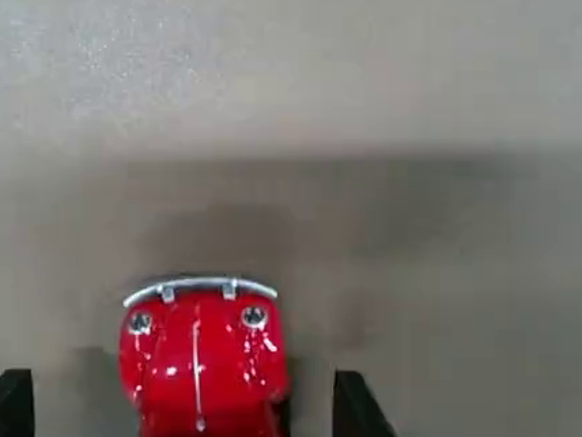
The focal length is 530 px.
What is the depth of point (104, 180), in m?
0.153
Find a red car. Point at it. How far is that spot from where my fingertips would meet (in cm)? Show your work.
Where the fingertips would meet: pixel (186, 380), depth ≈ 15.6 cm
Red car: pixel (201, 347), depth ≈ 13.6 cm
Ahead = object depth - fingertip depth = 13.6 - 15.6 = -2.0 cm
Right of the fingertips ≈ 0.5 cm
Down from the fingertips ≈ -1.5 cm
Straight-line distance = √(ahead² + right² + down²) = √((-2.0)² + 0.5² + (-1.5)²) = 2.5 cm
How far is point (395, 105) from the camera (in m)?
0.144
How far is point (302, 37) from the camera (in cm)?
14.3
